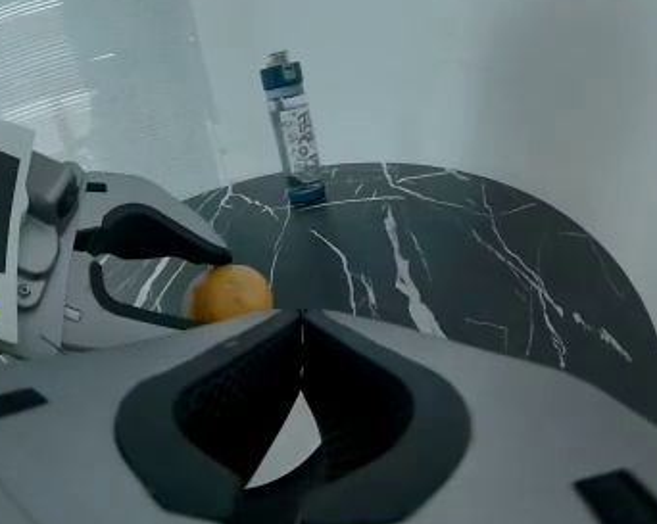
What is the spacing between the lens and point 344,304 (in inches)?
11.47

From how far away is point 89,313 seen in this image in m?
0.122

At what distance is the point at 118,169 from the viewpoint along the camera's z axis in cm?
112.4

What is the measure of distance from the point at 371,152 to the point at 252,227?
0.474m

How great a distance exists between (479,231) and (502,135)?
0.251 m

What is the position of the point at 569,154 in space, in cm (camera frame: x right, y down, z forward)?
(37.1, -13.4, 35.3)

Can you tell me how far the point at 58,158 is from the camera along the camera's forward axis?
0.955 metres

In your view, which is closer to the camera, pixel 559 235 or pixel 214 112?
pixel 559 235

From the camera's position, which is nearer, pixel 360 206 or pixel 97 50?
pixel 360 206

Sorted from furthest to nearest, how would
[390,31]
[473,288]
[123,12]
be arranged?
[123,12] > [390,31] > [473,288]

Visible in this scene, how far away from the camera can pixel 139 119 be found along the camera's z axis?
1.065 m

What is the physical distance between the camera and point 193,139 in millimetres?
1235

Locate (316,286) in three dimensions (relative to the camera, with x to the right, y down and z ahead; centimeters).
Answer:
(-1.3, 2.7, 32.0)

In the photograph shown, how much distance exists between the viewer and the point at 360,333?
0.101 meters

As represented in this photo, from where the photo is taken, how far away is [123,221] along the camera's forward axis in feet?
0.491

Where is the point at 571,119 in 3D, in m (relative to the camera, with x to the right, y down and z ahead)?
(0.374, -0.183, 0.331)

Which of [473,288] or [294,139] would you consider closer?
[473,288]

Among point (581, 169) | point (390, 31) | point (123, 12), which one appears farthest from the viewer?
point (123, 12)

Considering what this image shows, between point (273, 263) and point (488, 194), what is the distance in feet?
1.061

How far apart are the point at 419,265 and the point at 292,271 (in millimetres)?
143

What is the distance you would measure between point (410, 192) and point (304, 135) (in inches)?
7.80

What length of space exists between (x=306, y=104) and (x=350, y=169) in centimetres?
20.4

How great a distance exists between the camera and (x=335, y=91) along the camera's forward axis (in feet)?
2.467
